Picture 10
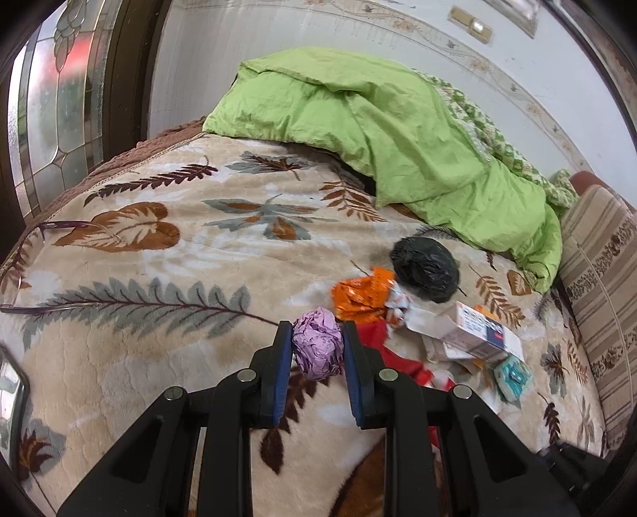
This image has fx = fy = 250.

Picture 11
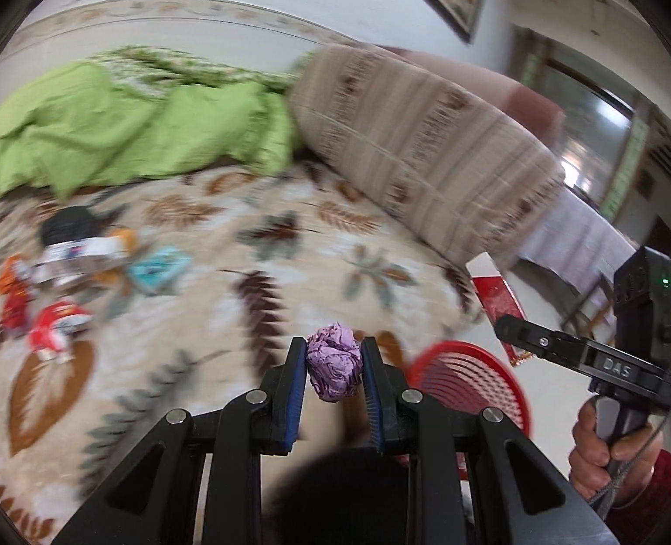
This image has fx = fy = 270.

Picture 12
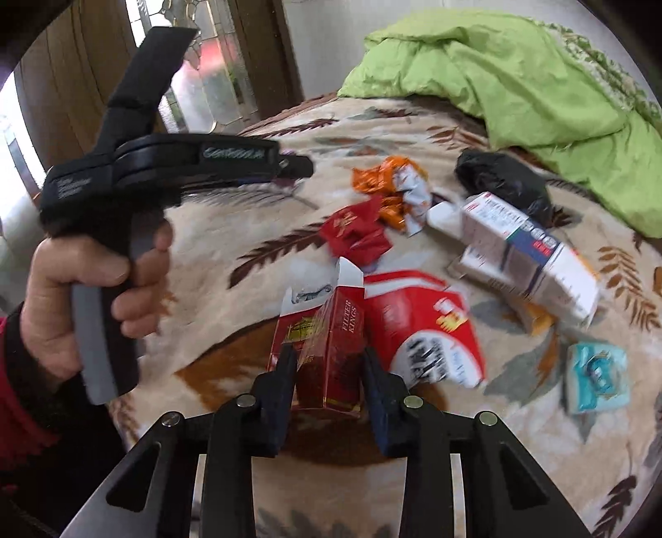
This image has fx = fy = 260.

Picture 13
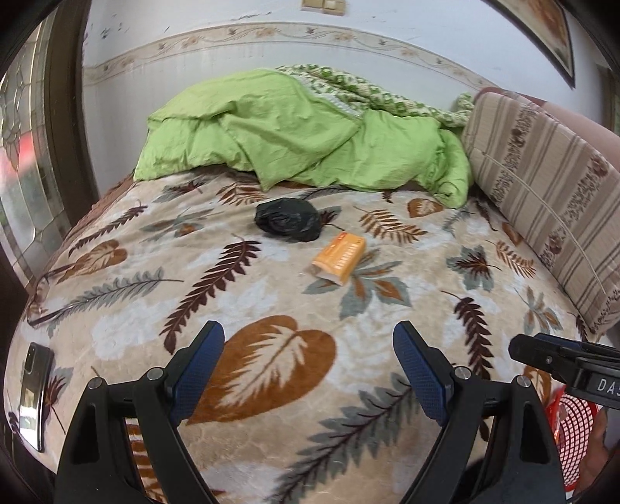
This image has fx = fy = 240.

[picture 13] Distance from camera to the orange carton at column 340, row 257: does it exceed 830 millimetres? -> no
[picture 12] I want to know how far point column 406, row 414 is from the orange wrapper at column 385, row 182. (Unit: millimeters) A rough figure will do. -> 188 millimetres
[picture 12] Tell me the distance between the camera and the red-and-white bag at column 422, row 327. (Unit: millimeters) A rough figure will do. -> 135 millimetres
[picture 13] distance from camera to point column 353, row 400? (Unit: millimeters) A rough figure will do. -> 205 millimetres
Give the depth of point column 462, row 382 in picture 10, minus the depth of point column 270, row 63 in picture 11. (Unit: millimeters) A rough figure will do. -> -615 millimetres
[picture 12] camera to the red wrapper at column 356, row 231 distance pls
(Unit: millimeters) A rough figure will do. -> 175 millimetres
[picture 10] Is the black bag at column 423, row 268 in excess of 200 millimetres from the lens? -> yes
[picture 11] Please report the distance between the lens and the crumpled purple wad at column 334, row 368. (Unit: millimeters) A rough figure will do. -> 102 millimetres
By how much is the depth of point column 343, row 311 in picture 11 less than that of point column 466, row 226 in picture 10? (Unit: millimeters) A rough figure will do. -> 164 millimetres
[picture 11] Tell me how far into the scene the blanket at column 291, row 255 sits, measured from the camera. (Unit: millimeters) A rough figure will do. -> 424 millimetres
